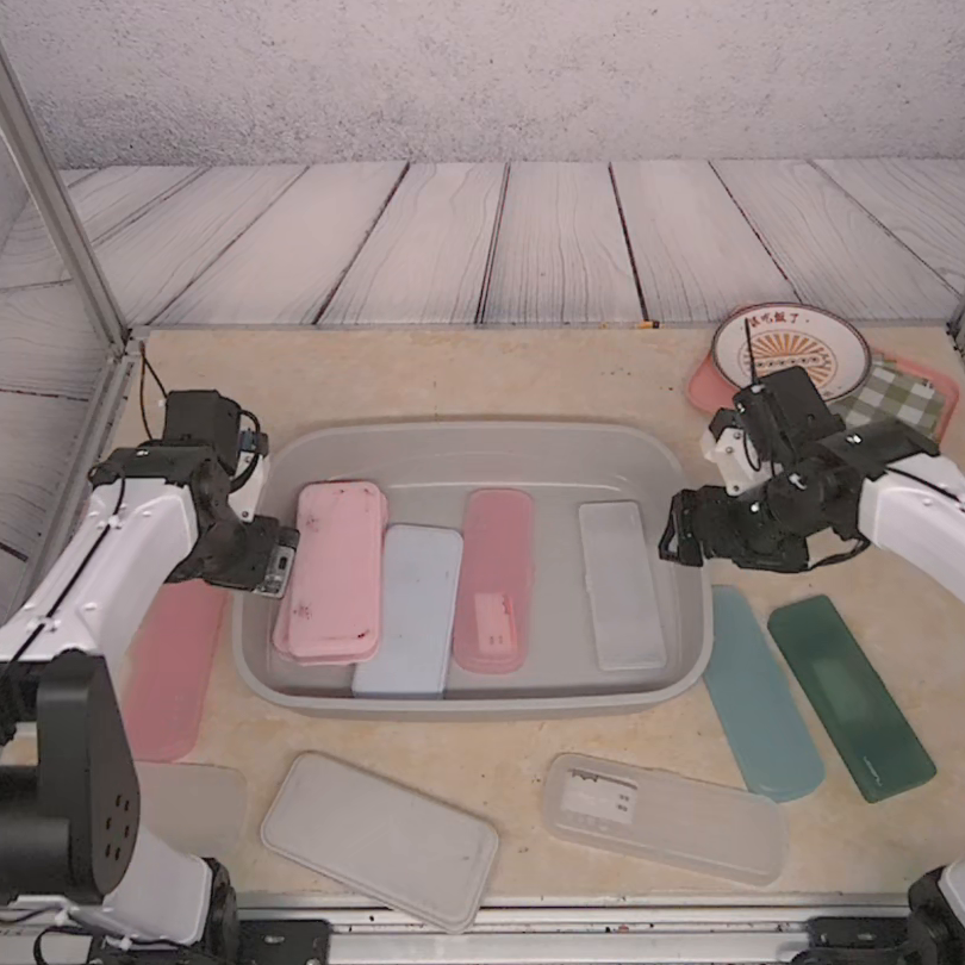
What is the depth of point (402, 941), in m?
0.766
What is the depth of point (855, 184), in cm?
110.6
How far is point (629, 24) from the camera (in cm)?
95.4
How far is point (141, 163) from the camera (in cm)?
107.6
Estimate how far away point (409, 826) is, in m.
0.804
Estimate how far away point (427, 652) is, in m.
0.898
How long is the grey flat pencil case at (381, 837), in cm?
20.9
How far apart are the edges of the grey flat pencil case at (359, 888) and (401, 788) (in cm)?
8.6
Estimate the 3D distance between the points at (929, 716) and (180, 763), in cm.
73.9
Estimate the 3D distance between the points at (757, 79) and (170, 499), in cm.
77.3
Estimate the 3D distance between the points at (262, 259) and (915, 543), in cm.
87.6
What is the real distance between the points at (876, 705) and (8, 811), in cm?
75.8
